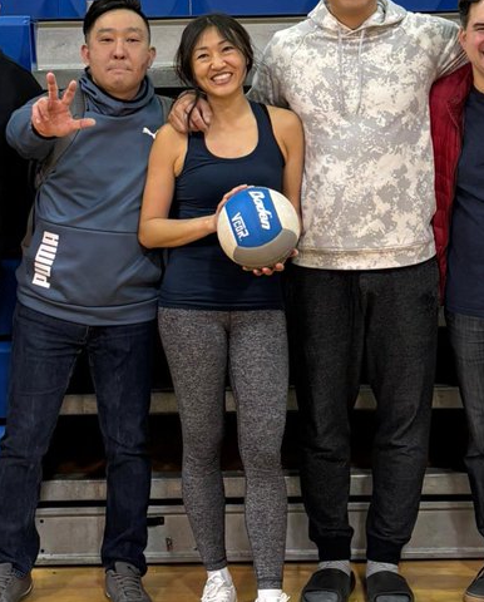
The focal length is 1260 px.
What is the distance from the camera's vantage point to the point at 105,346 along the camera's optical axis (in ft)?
10.3

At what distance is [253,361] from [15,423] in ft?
2.13

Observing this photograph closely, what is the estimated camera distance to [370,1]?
117 inches

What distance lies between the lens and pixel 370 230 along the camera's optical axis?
2.97 m

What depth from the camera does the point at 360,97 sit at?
118 inches

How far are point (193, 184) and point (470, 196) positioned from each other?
673mm

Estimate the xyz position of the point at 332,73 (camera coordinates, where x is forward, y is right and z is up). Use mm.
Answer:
(3002, 219, 549)

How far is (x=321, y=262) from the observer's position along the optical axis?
3.01 m

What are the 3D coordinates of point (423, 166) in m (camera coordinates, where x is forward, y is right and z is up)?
(3.01, 0.44, 0.33)

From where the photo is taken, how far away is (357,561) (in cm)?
353

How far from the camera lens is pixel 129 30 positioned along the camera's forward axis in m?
2.99

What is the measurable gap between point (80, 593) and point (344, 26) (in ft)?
5.30

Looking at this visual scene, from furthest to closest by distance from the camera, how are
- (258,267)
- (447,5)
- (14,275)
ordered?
(447,5), (14,275), (258,267)

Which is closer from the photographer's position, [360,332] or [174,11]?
[360,332]

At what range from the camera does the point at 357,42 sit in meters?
3.01

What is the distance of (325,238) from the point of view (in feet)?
9.83

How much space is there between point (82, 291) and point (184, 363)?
32 cm

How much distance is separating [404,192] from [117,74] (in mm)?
747

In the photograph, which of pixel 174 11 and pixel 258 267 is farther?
pixel 174 11

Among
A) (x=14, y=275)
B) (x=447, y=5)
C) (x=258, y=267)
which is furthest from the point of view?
(x=447, y=5)

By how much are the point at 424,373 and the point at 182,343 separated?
0.60m

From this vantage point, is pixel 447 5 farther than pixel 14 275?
Yes

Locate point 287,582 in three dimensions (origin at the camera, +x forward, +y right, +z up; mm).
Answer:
(3405, 122, -745)
